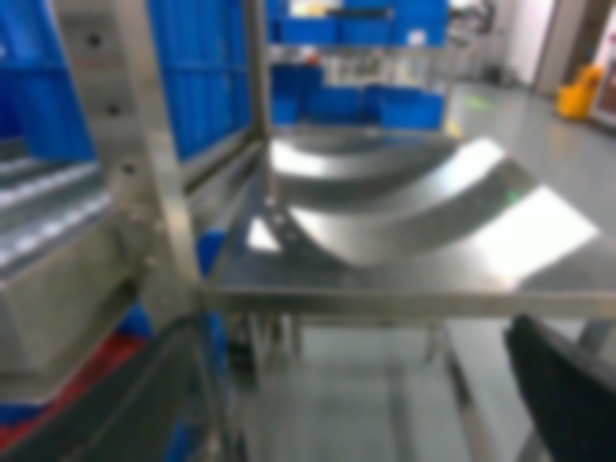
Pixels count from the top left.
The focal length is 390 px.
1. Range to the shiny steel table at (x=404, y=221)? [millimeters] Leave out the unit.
585
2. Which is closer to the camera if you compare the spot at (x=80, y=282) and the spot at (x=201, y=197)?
spot at (x=80, y=282)
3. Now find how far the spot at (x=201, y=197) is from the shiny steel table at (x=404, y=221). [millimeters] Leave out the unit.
297
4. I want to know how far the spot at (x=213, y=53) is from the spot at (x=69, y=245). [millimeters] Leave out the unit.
628
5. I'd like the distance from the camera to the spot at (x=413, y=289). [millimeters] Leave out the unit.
443
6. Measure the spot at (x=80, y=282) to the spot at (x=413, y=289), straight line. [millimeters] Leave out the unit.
331
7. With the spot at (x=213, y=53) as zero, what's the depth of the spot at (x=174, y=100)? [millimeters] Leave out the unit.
-131
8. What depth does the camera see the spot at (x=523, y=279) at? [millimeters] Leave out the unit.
456
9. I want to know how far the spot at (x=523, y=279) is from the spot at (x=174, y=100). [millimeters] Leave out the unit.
601
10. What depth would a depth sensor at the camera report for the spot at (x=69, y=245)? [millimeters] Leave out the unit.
298
